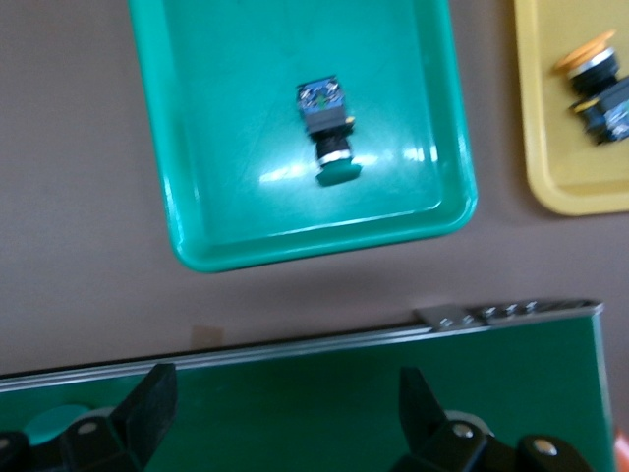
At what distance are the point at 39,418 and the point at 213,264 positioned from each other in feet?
0.56

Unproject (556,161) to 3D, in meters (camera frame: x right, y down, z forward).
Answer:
(0.201, -0.064, 0.316)

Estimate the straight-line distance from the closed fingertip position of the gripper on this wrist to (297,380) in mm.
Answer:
113

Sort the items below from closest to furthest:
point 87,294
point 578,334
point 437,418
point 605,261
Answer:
point 437,418 → point 578,334 → point 605,261 → point 87,294

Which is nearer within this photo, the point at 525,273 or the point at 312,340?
the point at 312,340

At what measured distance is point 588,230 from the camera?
1.044 feet

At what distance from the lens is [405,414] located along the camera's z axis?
138mm

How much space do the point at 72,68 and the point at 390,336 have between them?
361 millimetres

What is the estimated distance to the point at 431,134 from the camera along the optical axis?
1.056 feet

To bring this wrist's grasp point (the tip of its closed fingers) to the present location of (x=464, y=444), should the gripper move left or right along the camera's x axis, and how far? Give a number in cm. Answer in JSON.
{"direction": "right", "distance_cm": 4.9}

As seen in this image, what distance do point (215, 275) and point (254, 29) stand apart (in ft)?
0.72

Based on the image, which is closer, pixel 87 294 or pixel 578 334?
pixel 578 334

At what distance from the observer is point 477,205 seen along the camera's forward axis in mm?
323

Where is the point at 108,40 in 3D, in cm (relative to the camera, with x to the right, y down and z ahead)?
(-18.6, -17.6, 33.7)

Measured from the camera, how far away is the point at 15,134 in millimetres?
347

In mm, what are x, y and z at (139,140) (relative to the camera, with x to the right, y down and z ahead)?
(-160, -88, 339)

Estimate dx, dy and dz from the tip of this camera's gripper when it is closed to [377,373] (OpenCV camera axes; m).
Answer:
(0.053, 0.035, 0.101)

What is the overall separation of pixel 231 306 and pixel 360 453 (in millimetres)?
159

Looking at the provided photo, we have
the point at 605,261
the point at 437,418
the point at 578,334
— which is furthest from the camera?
the point at 605,261

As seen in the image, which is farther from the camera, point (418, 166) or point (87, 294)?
point (87, 294)

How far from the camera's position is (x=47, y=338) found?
35.5cm

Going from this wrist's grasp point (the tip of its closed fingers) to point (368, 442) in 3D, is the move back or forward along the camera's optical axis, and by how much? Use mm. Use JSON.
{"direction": "forward", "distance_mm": 104}

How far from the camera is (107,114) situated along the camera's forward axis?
34.0 centimetres

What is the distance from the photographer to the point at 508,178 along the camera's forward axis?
0.32 m

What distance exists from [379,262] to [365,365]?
9.7 cm

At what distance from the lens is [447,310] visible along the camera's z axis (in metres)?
0.31

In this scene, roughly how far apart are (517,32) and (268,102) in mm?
205
